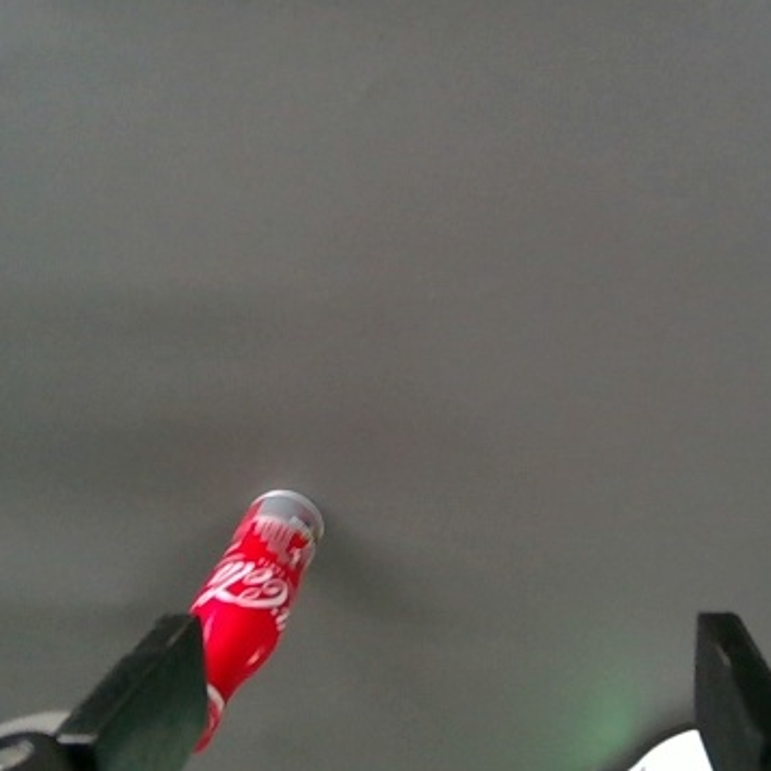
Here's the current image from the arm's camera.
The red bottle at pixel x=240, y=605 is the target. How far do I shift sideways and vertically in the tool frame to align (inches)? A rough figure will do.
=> left: 5 inches, down: 5 inches
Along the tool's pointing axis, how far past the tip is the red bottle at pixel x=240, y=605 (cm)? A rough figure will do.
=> 29 centimeters
